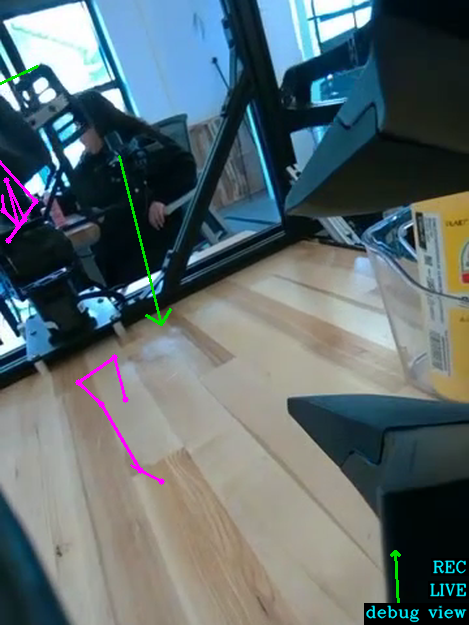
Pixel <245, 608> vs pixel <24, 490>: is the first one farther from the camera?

no

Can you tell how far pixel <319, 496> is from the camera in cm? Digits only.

23.7

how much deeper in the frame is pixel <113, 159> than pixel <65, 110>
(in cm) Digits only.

148.3

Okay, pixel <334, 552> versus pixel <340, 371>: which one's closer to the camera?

pixel <334, 552>

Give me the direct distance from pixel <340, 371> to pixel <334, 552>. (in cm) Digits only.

15.6

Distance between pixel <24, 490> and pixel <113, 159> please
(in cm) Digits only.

175.9

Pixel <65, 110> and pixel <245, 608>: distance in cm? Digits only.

39.9

